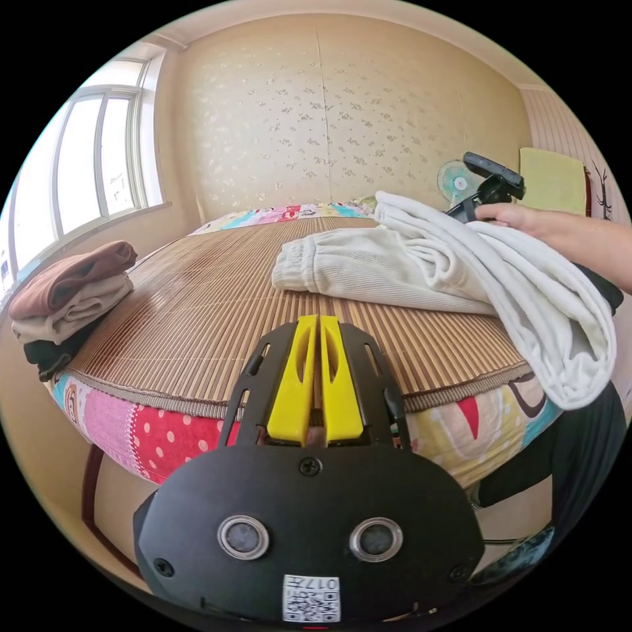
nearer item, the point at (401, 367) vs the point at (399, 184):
The point at (401, 367)
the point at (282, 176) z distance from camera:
1.42 m
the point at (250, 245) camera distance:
0.53 m
